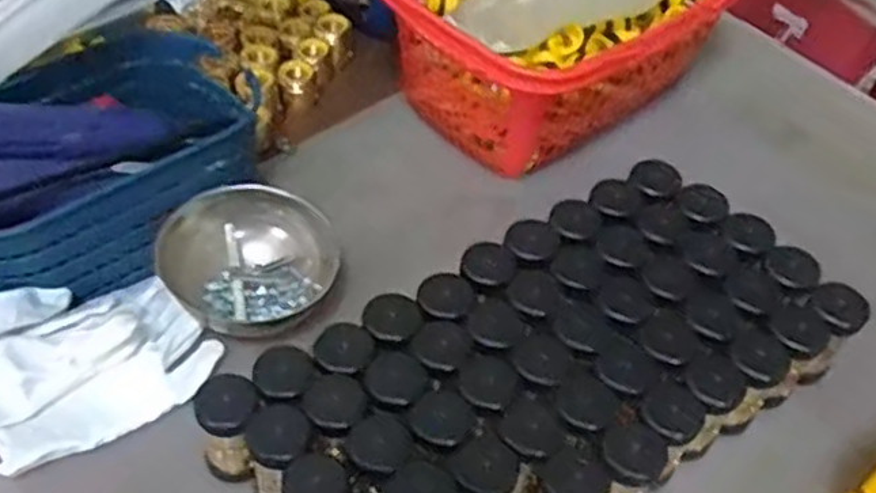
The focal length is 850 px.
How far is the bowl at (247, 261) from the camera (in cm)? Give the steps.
Opposite edges: (153, 258), (341, 258)
Real size ≈ 12.4 cm
Apparent size = 341 − 153 = 188 px
Distance = focal length × real size ÷ apparent size = 850 × 12.4 ÷ 188 = 56.1 cm
